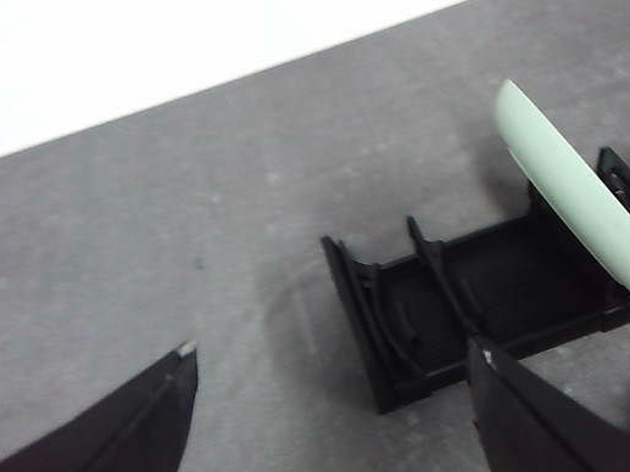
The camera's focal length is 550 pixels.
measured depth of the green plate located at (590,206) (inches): 11.8
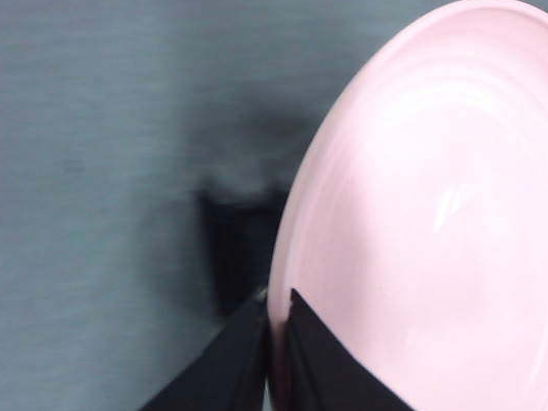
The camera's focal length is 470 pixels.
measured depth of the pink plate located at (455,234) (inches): 7.5
